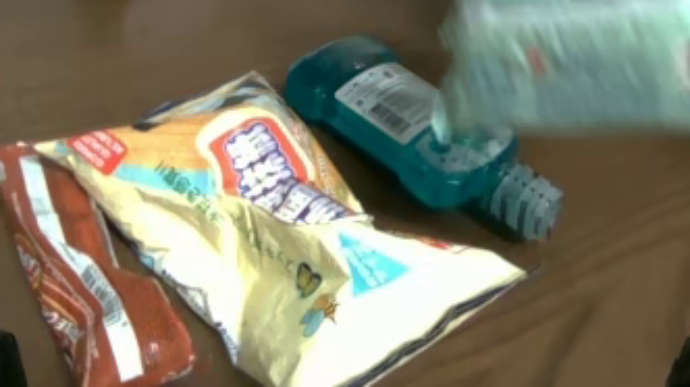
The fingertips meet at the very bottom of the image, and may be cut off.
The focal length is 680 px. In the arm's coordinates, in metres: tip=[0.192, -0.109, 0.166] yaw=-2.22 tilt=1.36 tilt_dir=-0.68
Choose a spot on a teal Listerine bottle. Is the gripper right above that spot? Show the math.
Teal Listerine bottle: at (358, 96)
Where the gripper would land: below the picture
Error right in the picture: about 0.030 m
Error up in the picture: about 0.265 m
Picture right, in the arm's axes = (cos(yaw), sin(yaw)) = (cos(-2.22), sin(-2.22)) = (-0.605, -0.797)
Picture up, in the arm's axes = (-sin(yaw), cos(yaw)) = (0.797, -0.605)
Move = error right * picture right + error up * picture up = 0.030 * (-0.605, -0.797) + 0.265 * (0.797, -0.605) = (0.193, -0.184) m
Goal = tip + move = (0.192, -0.109) + (0.193, -0.184) = (0.385, -0.293) m
Length of the move = sqrt(0.193^2 + (-0.184)^2) = 0.267 m
Lined up (within 0.02 m)? 0.267 >= 0.02, so no
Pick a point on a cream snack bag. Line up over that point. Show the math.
Cream snack bag: at (329, 296)
Where the gripper would land: below the picture
Error right in the picture: about 0.012 m
Error up in the picture: about 0.102 m
Picture right, in the arm's axes = (cos(yaw), sin(yaw)) = (cos(-2.22), sin(-2.22)) = (-0.605, -0.797)
Picture up, in the arm's axes = (-sin(yaw), cos(yaw)) = (0.797, -0.605)
Move = error right * picture right + error up * picture up = 0.012 * (-0.605, -0.797) + 0.102 * (0.797, -0.605) = (0.074, -0.071) m
Goal = tip + move = (0.192, -0.109) + (0.074, -0.071) = (0.266, -0.180) m
Length of the move = sqrt(0.074^2 + (-0.071)^2) = 0.103 m
Lined up before the move (within 0.02 m)? 0.103 >= 0.02, so no
